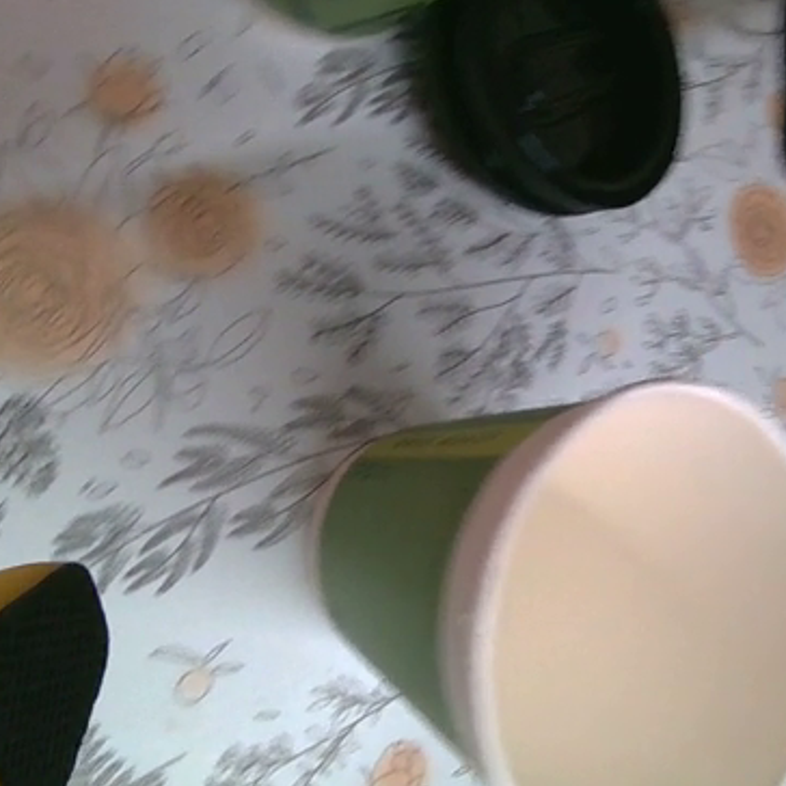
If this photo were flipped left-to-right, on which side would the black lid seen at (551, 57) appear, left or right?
Left.
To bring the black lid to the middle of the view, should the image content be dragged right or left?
Left.
